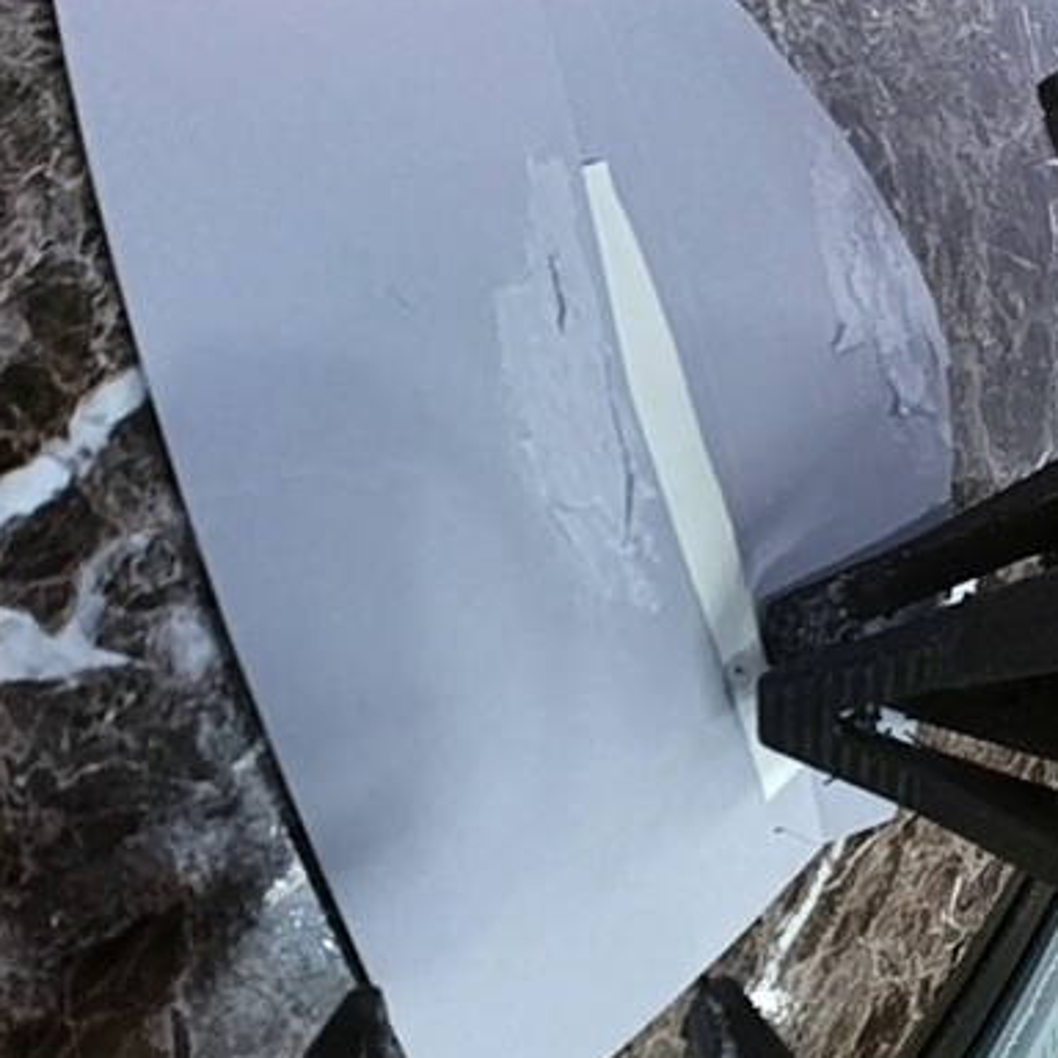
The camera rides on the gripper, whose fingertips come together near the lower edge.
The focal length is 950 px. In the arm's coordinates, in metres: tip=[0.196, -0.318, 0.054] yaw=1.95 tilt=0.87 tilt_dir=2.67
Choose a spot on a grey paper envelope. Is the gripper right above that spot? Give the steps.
Grey paper envelope: pixel (354, 70)
Spot straight below the gripper: (346, 931)
Error right in the image: about -0.001 m
Error up in the image: about 0.129 m
Image right, in the arm's axes = (cos(yaw), sin(yaw)) = (cos(1.95), sin(1.95)) = (-0.370, 0.929)
Image up, in the arm's axes = (-sin(yaw), cos(yaw)) = (-0.929, -0.370)
Move = error right * image right + error up * image up = -0.001 * (-0.370, 0.929) + 0.129 * (-0.929, -0.370) = (-0.119, -0.049) m
New position = tip + move = (0.196, -0.318) + (-0.119, -0.049) = (0.077, -0.367) m
Length of the move = sqrt((-0.119)^2 + (-0.049)^2) = 0.129 m
Lined up (within 0.02 m)? 0.129 >= 0.02, so no
